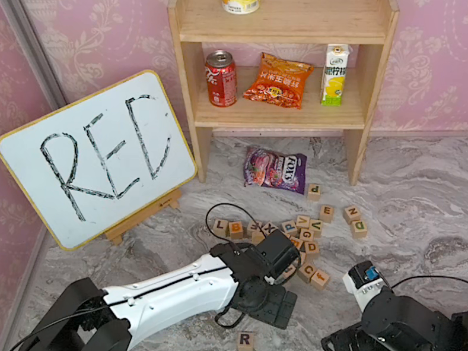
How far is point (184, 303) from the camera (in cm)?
53.3
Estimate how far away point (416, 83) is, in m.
1.133
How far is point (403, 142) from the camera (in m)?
1.216
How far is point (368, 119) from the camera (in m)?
0.941
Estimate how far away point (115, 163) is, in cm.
94.9
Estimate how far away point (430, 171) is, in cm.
115.2
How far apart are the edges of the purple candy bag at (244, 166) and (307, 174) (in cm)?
16.4
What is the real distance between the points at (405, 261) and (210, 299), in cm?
56.2
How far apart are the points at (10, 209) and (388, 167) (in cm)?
91.1
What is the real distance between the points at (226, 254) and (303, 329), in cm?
35.4
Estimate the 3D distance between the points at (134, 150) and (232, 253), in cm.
43.8
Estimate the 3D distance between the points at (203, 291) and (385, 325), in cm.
22.3
